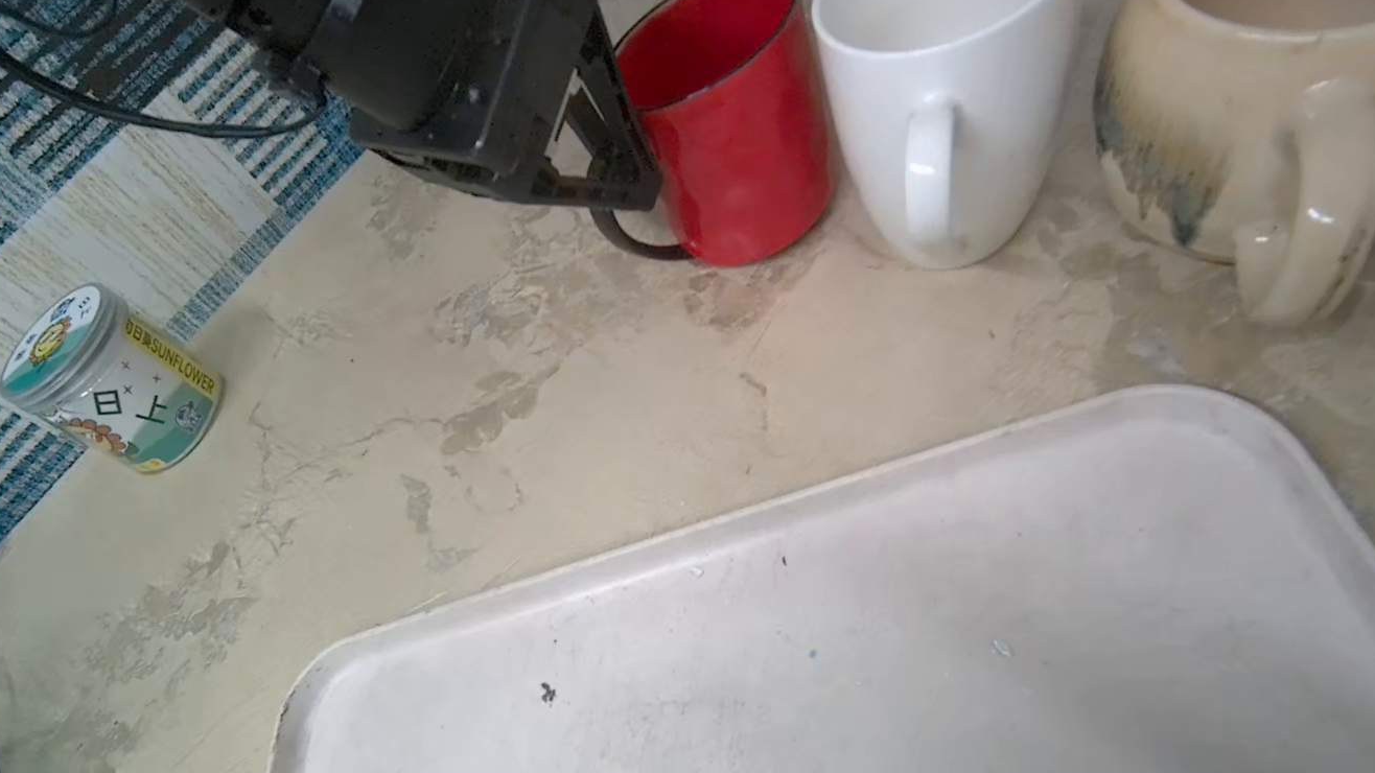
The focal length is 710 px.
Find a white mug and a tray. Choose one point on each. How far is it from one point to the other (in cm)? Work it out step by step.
White mug: at (942, 88), depth ≈ 21.7 cm
Tray: at (1007, 631), depth ≈ 22.0 cm
Difference in the image plane ≈ 15.8 cm
Depth difference = 22.0 - 21.7 = 0.3 cm
Distance = sqrt(difference in the image plane^2 + depth difference^2) = sqrt(15.8^2 + 0.3^2) = 15.8 cm
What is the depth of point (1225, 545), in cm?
20.7
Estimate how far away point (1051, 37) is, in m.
0.214
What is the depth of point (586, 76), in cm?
25.2
